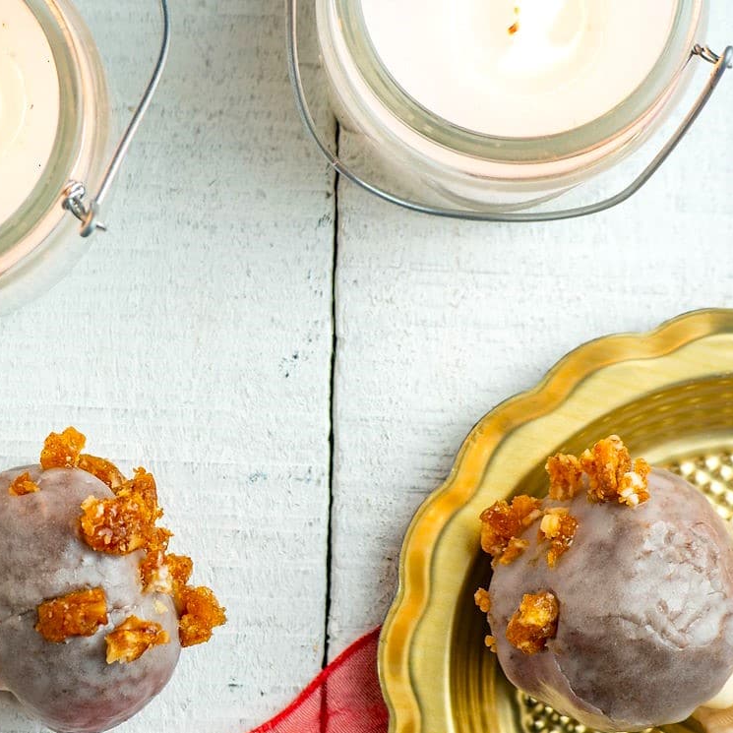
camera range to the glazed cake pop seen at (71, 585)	29 cm
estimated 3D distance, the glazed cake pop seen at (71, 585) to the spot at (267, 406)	7 cm
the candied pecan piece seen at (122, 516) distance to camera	29 cm
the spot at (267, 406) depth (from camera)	34 cm
